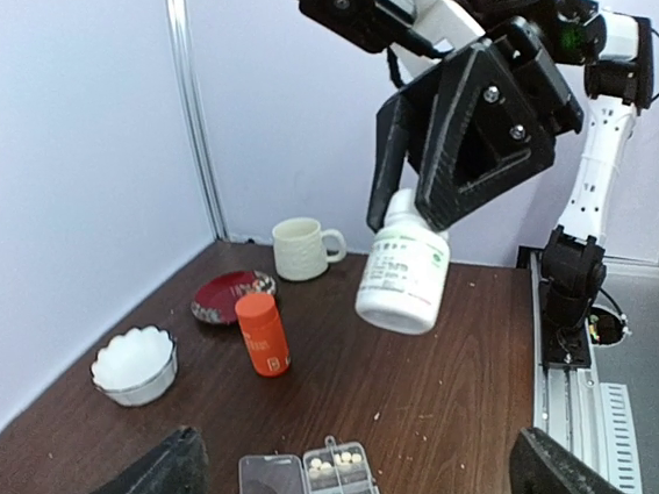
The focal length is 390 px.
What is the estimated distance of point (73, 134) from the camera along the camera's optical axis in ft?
1.919

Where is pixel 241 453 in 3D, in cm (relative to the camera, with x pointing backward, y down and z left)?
(-40.2, 23.7, 10.5)

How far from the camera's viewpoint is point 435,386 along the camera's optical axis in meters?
0.455

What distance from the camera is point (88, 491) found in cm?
35.2

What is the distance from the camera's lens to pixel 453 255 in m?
0.759

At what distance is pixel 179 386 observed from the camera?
508 millimetres

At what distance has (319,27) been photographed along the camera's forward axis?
66.0 centimetres

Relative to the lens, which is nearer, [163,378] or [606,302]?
[163,378]

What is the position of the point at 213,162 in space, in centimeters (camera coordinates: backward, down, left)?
(-91.0, -20.5, 28.3)

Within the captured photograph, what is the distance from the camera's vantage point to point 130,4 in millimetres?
639

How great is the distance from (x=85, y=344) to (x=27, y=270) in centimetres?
17.7

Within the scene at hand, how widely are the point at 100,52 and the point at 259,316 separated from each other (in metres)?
0.597

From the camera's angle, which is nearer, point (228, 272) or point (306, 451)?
point (306, 451)

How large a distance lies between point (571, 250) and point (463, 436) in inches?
10.37

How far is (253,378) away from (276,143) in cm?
50.2

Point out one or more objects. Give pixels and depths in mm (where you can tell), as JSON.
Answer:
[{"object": "orange bottle", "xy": [262, 335], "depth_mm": 475}, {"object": "red dish", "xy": [231, 296]}]

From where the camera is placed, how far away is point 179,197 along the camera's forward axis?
33.52 inches

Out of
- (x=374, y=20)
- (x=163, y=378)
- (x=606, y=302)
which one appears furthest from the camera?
(x=606, y=302)
